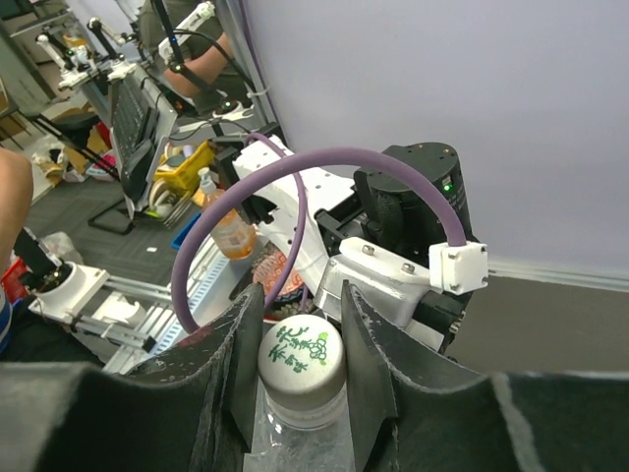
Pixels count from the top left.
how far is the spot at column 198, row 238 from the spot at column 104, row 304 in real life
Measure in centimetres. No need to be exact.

About 93 centimetres

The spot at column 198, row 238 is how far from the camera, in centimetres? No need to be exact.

About 16 centimetres

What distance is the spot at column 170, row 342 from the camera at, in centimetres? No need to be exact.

About 81 centimetres

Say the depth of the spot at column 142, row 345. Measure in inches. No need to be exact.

About 31 inches

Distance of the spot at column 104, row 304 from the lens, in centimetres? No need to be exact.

About 95 centimetres

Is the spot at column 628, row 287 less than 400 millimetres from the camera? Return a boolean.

False

